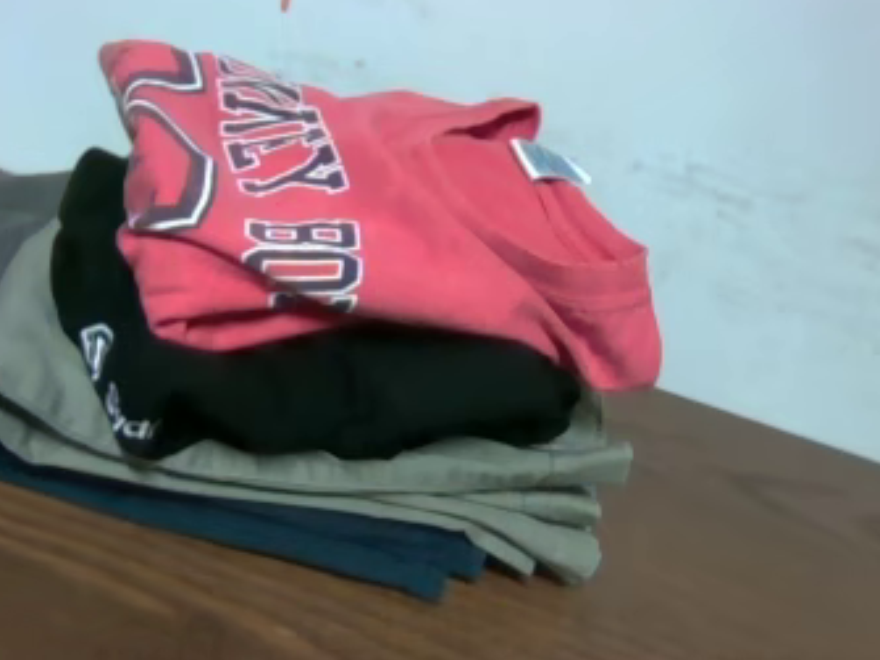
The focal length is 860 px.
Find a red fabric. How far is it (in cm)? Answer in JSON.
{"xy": [327, 211], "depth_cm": 34.2}
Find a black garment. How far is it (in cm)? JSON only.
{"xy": [374, 387], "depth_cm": 34.0}
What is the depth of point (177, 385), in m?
0.315
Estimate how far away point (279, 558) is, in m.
0.355
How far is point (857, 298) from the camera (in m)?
0.563
